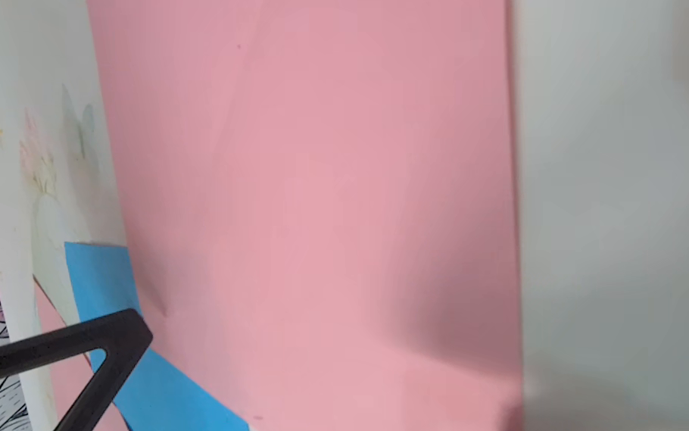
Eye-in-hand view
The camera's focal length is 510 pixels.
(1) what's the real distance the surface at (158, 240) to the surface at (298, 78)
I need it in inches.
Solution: around 4.8 inches
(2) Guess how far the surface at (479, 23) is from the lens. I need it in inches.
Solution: around 2.9 inches
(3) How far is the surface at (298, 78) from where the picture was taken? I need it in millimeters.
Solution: around 112 millimeters
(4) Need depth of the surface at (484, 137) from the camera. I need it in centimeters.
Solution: around 8.0 centimeters
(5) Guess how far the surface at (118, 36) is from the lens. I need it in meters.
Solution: around 0.191 meters
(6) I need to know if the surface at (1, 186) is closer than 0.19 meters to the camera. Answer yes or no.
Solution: no
